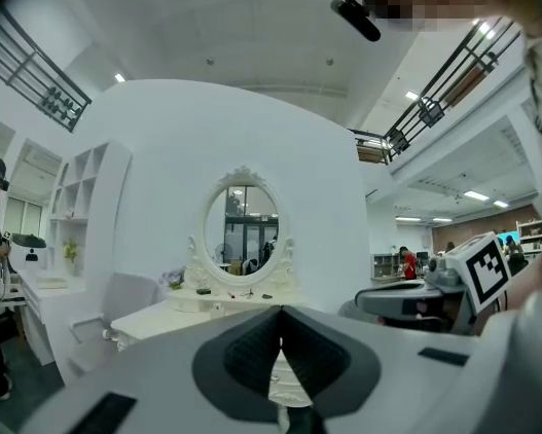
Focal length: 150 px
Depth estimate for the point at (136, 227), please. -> about 93.7 cm
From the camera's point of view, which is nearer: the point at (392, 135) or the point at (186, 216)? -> the point at (186, 216)
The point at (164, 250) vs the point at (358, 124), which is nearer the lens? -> the point at (164, 250)
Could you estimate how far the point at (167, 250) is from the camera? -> about 89.1 cm
